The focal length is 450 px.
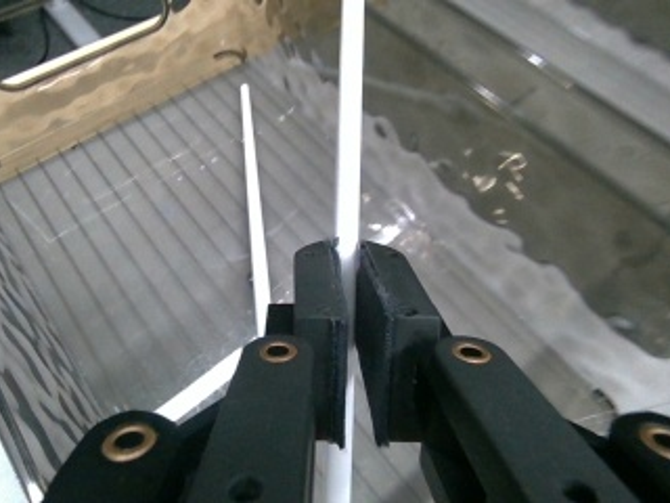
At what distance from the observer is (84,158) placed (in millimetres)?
214

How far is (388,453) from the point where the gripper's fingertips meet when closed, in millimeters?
82

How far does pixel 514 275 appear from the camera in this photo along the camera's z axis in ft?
0.597

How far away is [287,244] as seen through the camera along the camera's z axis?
0.199 meters

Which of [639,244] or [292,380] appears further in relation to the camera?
[639,244]

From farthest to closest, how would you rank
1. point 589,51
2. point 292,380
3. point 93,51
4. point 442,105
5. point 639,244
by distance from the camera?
point 589,51 → point 93,51 → point 442,105 → point 639,244 → point 292,380

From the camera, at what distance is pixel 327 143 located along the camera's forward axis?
226 millimetres

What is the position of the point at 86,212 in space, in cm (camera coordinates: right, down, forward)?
(-11.5, -1.8, 20.1)

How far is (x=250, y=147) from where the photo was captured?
0.223 metres

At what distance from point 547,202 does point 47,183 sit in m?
0.214

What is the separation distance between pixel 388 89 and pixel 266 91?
0.090 meters

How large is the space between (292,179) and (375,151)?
0.041 meters

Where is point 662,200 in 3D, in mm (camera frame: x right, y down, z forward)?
(103, -16, 149)

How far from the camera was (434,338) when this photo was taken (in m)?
0.078

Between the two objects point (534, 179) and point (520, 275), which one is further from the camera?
point (520, 275)

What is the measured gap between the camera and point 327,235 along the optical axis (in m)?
0.203

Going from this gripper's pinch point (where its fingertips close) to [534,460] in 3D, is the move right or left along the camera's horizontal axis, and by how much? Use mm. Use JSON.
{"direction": "right", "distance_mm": 19}

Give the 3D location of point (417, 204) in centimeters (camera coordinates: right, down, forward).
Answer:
(3.6, -2.1, 20.2)

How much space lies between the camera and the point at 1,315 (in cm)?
12.2

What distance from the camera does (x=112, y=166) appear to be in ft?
0.699

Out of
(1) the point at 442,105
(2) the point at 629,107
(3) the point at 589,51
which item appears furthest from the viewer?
(3) the point at 589,51

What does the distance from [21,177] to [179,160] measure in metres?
0.075

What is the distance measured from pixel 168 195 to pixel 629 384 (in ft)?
0.686

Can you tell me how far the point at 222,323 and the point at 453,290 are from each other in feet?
0.315

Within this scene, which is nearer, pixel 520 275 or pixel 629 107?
pixel 520 275

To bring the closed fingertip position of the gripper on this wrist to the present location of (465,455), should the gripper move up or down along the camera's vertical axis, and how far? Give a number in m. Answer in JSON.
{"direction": "down", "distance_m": 0.021}

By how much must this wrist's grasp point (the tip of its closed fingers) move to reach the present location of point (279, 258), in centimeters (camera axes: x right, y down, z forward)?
(-2.7, -0.3, 8.2)
